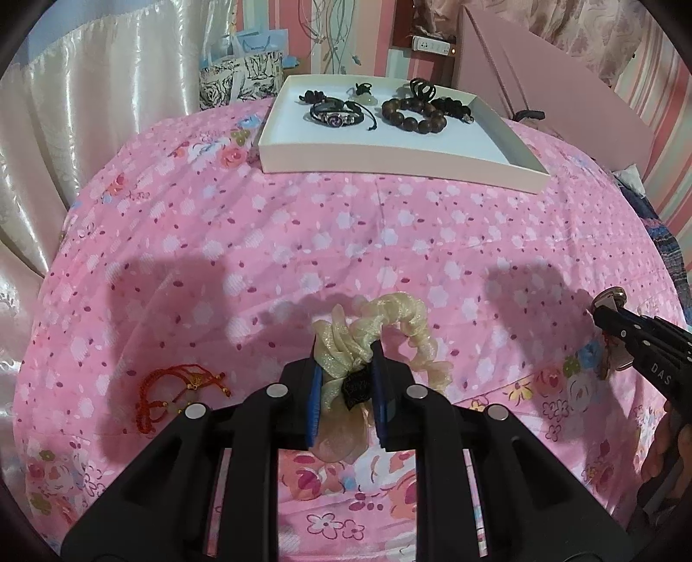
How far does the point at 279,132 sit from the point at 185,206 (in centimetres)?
14.9

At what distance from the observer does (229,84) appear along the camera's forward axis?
0.460m

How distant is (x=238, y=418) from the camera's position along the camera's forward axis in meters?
0.062

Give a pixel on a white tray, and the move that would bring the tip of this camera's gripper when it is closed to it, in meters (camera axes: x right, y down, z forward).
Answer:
(389, 149), offset (0.040, -0.149, 0.091)

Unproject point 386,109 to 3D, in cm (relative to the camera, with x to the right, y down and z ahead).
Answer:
(5.3, -22.1, 30.3)

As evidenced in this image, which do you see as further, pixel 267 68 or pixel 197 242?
pixel 267 68

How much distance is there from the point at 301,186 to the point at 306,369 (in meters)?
0.182

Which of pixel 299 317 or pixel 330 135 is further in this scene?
pixel 330 135

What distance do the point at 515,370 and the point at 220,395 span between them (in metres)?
0.191

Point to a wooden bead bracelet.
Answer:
[414,114]

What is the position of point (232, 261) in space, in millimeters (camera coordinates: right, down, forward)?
(-78, -10, 174)

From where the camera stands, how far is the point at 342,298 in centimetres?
17.2

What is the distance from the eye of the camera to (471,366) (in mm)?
151

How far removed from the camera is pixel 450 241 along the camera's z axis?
20.6 cm

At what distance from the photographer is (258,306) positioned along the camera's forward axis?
0.538 feet

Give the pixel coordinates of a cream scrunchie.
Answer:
[389,329]

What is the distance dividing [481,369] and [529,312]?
6.9 cm

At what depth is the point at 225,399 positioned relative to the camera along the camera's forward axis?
13.2 centimetres

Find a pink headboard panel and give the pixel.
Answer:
(562, 73)

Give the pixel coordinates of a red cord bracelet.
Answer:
(172, 389)

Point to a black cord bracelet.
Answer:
(335, 114)

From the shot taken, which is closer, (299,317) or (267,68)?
(299,317)

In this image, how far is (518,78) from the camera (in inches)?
26.67
